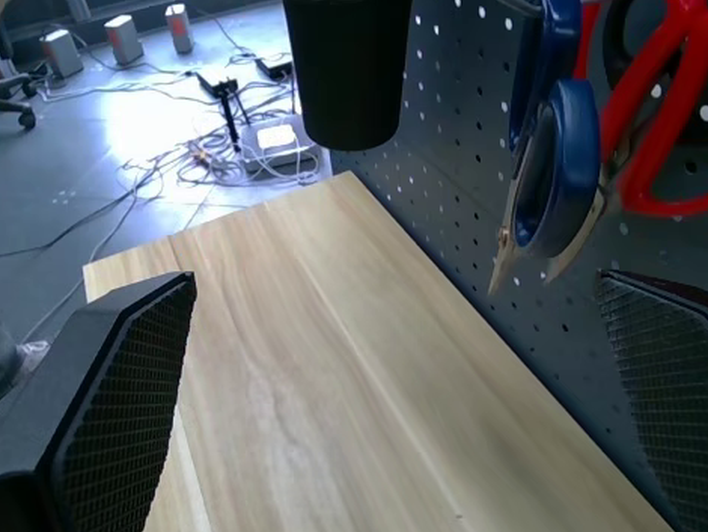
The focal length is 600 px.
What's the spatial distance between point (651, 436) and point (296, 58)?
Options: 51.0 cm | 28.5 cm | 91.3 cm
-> 28.5 cm
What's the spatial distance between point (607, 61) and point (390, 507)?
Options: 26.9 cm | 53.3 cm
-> 26.9 cm
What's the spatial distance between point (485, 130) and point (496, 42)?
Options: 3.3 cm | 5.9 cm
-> 5.9 cm
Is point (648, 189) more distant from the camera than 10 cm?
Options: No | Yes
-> Yes
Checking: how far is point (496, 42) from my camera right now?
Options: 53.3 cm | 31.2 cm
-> 31.2 cm
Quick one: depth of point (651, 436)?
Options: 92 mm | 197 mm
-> 92 mm
